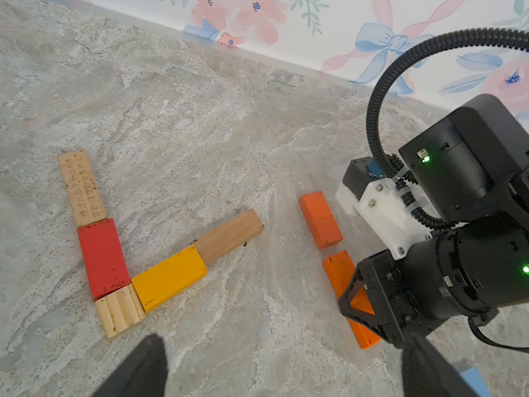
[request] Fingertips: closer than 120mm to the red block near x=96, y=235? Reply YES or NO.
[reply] NO
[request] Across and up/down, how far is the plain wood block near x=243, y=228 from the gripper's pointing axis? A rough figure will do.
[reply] left by 4cm and down by 15cm
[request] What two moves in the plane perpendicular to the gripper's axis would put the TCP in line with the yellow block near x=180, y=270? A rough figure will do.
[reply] left by 10cm and down by 15cm
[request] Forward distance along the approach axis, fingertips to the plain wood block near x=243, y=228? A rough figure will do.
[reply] 23cm
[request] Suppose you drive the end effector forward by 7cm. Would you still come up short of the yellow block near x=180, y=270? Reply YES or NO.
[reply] YES
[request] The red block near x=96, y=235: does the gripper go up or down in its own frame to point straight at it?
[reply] down
